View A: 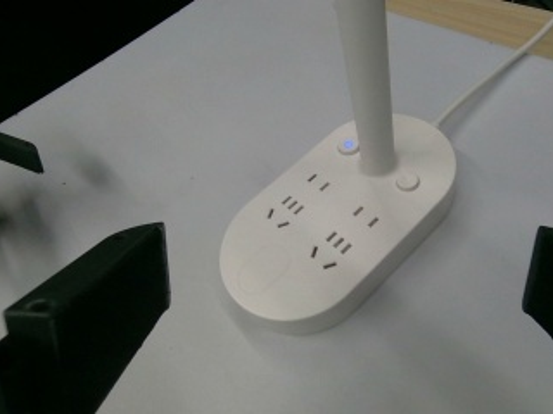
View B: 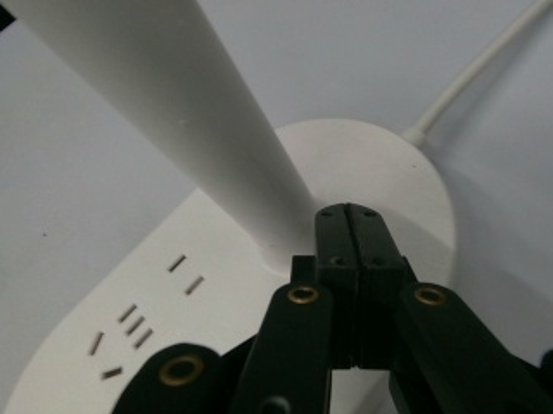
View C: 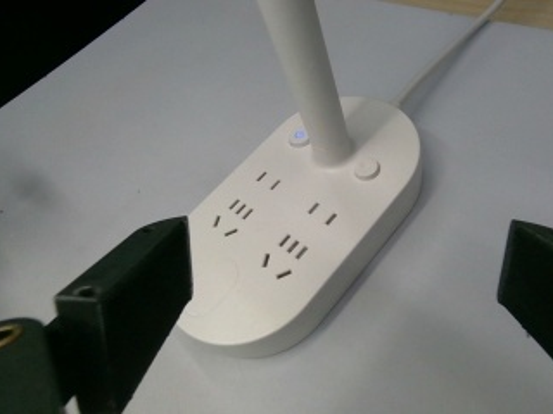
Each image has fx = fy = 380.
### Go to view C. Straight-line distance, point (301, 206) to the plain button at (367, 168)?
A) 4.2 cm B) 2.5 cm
A)

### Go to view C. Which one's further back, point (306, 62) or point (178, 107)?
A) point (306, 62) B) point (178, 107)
B)

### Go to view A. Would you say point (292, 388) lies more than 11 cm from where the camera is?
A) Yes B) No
A)

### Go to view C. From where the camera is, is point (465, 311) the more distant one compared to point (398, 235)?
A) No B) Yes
A)

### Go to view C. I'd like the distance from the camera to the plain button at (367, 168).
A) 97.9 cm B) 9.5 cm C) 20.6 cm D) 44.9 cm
C)

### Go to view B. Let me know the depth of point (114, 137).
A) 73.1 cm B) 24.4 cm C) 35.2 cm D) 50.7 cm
B)

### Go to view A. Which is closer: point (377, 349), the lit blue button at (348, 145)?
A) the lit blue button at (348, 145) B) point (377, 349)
B)

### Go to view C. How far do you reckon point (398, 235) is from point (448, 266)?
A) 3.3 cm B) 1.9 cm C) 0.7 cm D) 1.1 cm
A)

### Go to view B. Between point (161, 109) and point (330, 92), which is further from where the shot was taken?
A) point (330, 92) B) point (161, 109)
A)

